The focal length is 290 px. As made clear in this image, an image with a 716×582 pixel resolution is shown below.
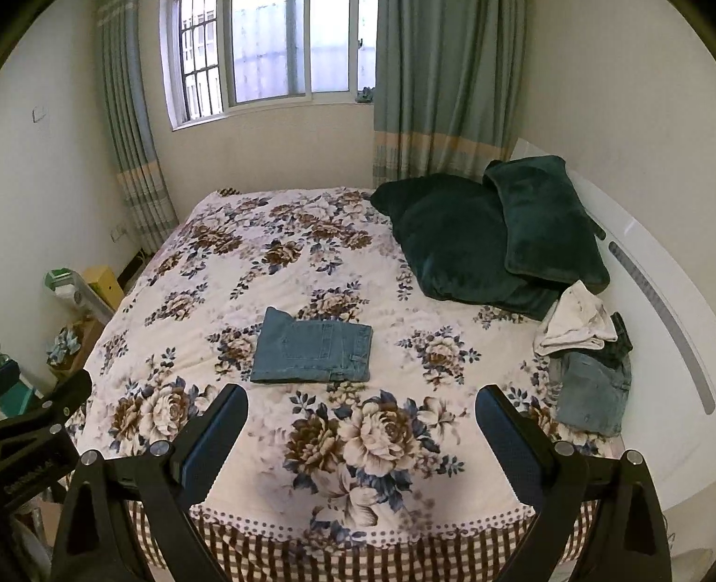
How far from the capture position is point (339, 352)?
2.547 ft

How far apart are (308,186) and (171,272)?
112.9 cm

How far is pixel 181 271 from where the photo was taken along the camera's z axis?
1082 mm

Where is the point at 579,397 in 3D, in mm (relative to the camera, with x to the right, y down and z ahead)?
(624, 290, 593)

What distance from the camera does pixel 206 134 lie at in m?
1.60

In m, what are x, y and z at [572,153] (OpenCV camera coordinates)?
(0.984, -0.652, 0.945)

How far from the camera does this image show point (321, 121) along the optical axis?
1589mm

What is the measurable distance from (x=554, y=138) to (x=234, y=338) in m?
1.68

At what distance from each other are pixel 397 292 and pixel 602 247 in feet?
2.76

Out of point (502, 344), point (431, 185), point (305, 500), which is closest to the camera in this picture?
point (305, 500)

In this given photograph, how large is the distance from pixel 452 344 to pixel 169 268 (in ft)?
3.92

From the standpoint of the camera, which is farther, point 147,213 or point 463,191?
point 147,213

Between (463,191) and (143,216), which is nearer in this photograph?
(463,191)

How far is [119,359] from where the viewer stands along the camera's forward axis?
29.21 inches

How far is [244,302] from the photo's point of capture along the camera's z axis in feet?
3.09

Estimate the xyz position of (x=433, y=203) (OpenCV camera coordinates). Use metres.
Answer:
(0.308, -0.359, 1.118)

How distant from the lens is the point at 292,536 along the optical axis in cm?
43.5

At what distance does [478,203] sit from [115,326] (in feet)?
5.08

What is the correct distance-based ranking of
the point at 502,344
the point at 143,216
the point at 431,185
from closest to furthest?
the point at 502,344 → the point at 431,185 → the point at 143,216

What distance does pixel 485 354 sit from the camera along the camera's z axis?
804mm

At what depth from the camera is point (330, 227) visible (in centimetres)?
130.0

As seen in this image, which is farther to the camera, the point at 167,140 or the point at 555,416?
the point at 167,140

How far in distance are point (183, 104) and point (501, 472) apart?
2687mm
